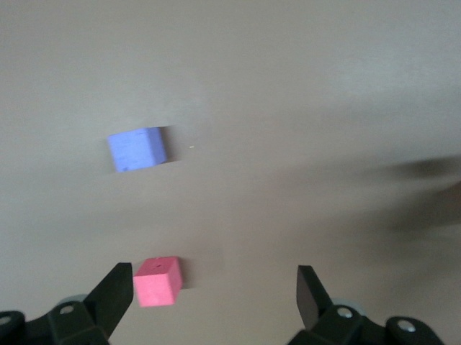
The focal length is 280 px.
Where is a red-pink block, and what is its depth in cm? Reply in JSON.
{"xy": [157, 279], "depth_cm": 46.4}
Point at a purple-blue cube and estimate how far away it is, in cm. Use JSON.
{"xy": [137, 149], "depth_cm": 42.1}
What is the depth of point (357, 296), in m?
0.509
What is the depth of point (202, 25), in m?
0.432
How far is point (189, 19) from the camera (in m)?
0.432
